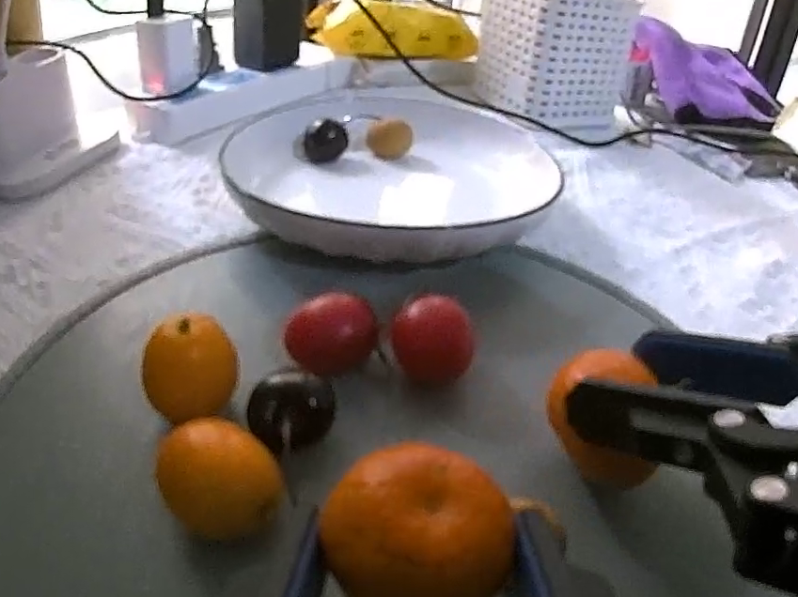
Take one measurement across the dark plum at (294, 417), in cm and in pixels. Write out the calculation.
Actual size ≈ 2.5 cm
Opposite edges: (276, 372), (306, 448)
Size in the image = √((306 - 276)² + (448 - 372)²) = 82 px
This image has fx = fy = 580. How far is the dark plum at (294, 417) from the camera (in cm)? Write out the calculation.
Depth = focal length × actual size / size in the image = 580 × 2.5 / 82 = 17.7 cm
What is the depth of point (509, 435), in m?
0.20
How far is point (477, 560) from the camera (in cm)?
10.2
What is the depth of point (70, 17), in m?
1.34
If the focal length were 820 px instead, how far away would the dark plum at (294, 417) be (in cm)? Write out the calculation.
Depth = focal length × actual size / size in the image = 820 × 2.5 / 82 = 25.0 cm
